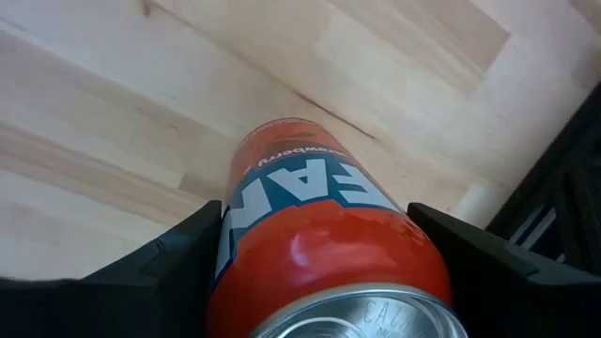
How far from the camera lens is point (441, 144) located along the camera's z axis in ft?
0.656

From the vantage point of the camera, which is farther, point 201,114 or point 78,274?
point 78,274

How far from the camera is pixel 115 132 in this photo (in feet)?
0.560

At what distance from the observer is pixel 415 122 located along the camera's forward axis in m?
0.192

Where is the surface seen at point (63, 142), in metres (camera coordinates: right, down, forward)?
(-0.132, -0.013, 0.169)

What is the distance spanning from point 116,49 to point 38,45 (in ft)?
0.120

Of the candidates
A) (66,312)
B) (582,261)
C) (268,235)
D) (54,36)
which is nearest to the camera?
(66,312)

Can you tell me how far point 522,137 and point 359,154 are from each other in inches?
4.51

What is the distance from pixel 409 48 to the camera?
0.576ft

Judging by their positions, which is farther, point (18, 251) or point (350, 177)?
point (18, 251)

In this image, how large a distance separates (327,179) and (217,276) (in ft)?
0.120

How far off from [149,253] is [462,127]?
0.196 meters

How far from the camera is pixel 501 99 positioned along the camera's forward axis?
0.637ft

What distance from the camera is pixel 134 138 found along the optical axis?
17.3 cm

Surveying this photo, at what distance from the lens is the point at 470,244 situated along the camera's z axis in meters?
0.074

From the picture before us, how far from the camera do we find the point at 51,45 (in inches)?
5.99

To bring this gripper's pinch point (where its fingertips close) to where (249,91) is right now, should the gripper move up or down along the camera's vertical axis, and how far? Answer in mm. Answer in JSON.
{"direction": "up", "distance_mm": 60}

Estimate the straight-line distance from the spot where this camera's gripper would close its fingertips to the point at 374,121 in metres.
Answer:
0.099

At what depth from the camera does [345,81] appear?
178mm

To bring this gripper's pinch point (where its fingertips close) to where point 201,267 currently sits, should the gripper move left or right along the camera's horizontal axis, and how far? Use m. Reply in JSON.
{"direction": "left", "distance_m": 0.036}

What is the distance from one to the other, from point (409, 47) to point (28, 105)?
0.211 metres

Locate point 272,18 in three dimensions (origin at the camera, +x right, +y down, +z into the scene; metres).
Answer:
(-0.014, -0.078, 0.161)

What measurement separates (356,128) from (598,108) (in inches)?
6.28

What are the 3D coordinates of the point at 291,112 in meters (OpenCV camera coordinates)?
(-0.004, -0.031, 0.180)

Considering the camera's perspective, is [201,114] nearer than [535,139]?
Yes

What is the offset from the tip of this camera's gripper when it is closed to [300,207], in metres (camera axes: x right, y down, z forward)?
(-0.010, -0.009, -0.039)

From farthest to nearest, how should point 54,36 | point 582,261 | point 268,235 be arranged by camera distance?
point 582,261 → point 54,36 → point 268,235
